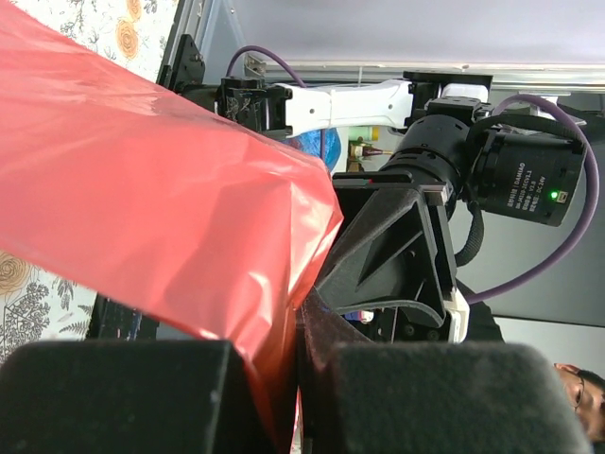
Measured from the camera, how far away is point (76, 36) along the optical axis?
1.044 feet

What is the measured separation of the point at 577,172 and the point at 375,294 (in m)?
0.145

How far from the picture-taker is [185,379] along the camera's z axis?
0.032m

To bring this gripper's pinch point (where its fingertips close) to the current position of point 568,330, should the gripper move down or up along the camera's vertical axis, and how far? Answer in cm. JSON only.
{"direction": "down", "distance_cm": 55.6}

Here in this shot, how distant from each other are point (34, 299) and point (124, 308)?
0.133 meters

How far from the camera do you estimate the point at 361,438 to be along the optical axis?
0.029 metres

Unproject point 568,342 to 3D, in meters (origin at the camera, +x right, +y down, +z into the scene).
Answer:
(1.561, 0.641, 2.089)

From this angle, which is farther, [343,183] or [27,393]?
[343,183]

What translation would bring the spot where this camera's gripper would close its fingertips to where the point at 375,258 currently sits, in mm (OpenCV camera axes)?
(42, -4, 38)

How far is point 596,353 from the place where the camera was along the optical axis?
2.044 meters

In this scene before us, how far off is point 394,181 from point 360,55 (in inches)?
25.83

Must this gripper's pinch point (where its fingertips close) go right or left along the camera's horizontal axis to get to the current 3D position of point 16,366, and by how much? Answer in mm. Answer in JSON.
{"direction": "left", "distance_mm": 24}

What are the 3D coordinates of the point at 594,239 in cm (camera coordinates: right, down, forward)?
(166.0, 5.2, 203.3)

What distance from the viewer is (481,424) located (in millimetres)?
30

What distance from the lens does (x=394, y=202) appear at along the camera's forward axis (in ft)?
0.596

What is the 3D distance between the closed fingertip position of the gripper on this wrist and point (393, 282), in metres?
0.078

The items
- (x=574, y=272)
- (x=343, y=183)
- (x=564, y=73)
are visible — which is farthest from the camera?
(x=574, y=272)

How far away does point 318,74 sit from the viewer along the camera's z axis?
79.7 centimetres

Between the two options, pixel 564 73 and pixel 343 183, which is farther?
pixel 564 73

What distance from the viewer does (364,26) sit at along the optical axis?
27.50 inches

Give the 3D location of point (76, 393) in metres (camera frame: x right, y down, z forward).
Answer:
(-0.018, 0.014, 0.031)

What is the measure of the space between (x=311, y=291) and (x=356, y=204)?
0.107 meters

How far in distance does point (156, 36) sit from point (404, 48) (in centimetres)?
50.0

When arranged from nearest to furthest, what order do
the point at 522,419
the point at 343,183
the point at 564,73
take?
the point at 522,419 < the point at 343,183 < the point at 564,73

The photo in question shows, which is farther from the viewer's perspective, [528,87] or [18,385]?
[528,87]

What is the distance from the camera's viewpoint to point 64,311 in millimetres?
331

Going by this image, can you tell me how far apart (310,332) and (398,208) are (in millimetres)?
111
